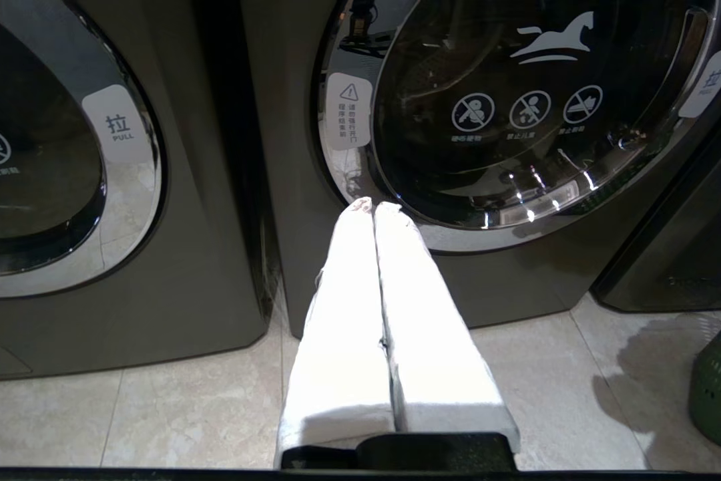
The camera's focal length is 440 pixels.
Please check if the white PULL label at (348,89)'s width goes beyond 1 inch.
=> yep
